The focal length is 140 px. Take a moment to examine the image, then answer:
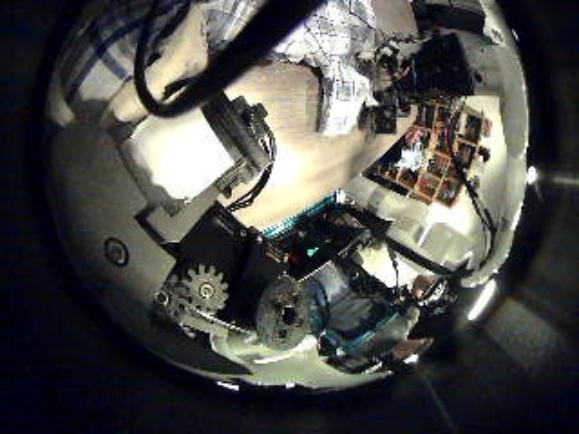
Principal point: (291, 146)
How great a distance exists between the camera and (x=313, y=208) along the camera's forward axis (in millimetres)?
450

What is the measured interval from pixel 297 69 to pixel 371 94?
189mm

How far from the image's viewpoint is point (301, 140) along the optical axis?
0.220 meters

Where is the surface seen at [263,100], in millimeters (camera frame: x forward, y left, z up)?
(169, 37, 59)

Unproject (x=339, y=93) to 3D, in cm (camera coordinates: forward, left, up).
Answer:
(20.1, -7.5, 8.4)

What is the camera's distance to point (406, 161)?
1236 millimetres

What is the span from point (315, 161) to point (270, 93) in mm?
147

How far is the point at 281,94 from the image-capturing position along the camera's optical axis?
17.9 centimetres

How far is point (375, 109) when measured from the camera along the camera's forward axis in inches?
10.48

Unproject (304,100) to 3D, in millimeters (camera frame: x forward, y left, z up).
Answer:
(200, -20, 70)

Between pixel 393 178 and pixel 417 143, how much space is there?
1104mm

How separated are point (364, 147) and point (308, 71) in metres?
0.249

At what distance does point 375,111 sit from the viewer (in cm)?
26.8

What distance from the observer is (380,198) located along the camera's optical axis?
1.186 ft

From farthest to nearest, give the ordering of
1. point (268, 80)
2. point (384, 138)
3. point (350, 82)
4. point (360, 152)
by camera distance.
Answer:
point (384, 138) → point (360, 152) → point (350, 82) → point (268, 80)

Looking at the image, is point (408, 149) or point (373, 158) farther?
point (408, 149)

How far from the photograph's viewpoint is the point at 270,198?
0.224 m

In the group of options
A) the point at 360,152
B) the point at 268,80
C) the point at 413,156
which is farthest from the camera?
the point at 413,156

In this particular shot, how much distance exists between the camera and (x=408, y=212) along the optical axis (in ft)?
0.930

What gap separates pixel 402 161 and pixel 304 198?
1568 mm

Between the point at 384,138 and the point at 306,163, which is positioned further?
the point at 384,138

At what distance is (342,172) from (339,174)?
0.52 inches

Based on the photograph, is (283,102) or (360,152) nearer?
(283,102)
